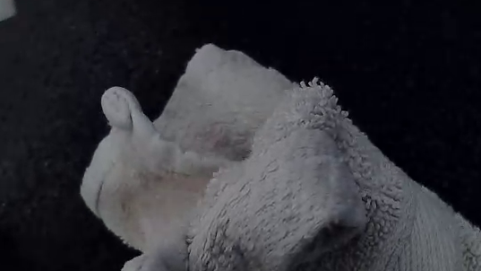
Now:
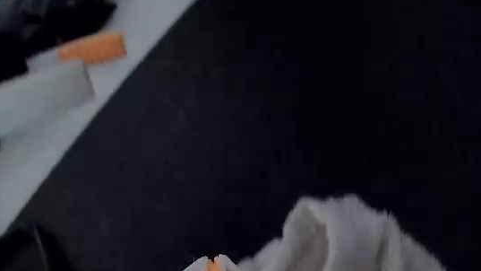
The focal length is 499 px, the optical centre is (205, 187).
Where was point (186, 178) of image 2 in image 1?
[66, 66]
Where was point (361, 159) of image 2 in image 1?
[252, 18]
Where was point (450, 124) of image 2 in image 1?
out of view
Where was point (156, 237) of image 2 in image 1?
[36, 133]
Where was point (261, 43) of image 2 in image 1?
out of view
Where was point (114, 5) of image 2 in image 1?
out of view
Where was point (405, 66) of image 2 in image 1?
out of view
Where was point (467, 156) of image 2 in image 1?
[380, 7]
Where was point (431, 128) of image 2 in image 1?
out of view
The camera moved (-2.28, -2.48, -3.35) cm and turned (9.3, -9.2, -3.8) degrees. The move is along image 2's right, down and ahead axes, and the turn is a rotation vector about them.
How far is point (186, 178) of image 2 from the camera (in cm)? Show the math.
Match in image 1: (66, 66)
Lens distortion: too large to triangulate
Depth by eye: about 34.9 cm
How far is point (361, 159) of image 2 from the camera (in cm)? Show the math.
Match in image 1: (252, 18)
Lens distortion: too large to triangulate
Depth by eye: about 25.6 cm
